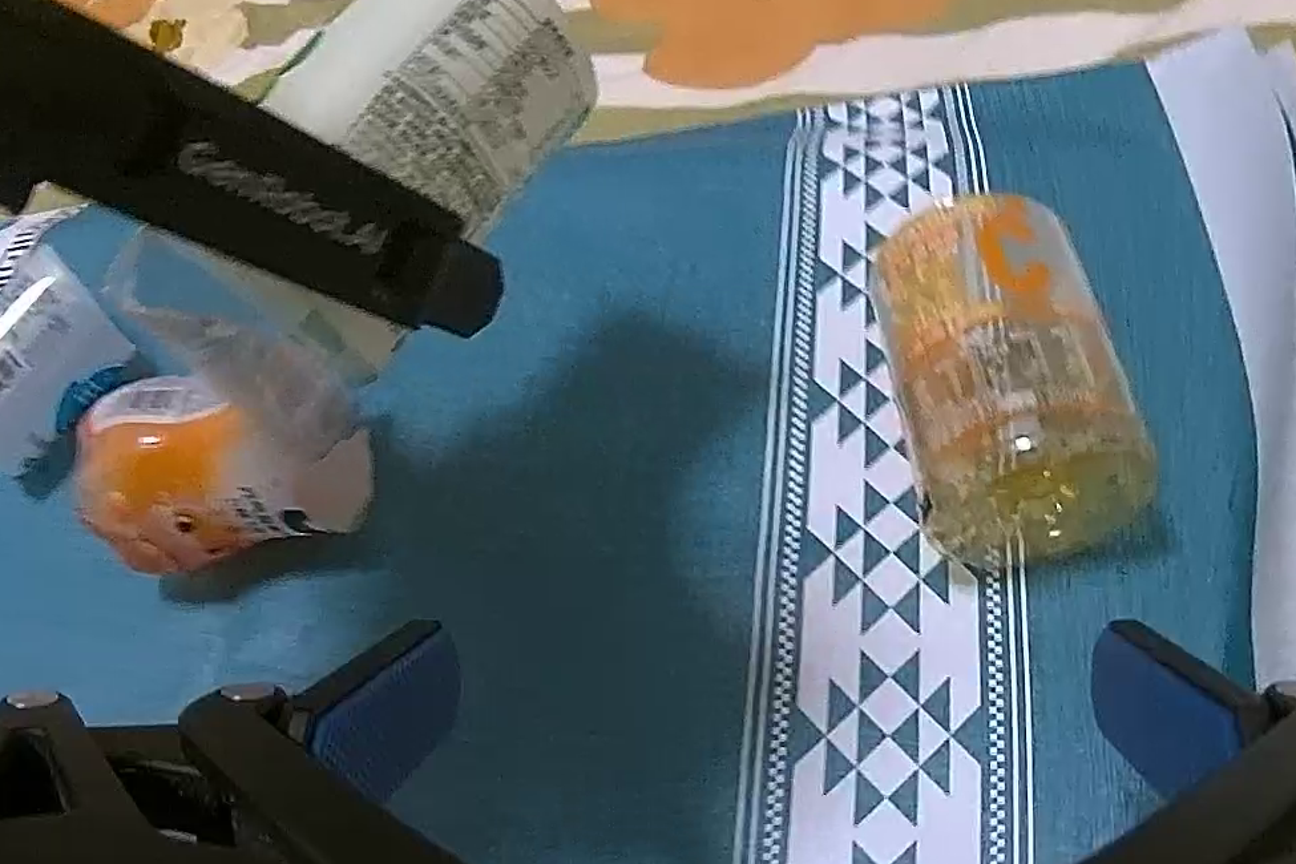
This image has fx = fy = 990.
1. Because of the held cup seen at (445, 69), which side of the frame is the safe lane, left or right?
Right.
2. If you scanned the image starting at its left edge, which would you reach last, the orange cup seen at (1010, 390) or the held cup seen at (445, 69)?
The orange cup.
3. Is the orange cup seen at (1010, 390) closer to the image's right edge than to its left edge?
Yes.
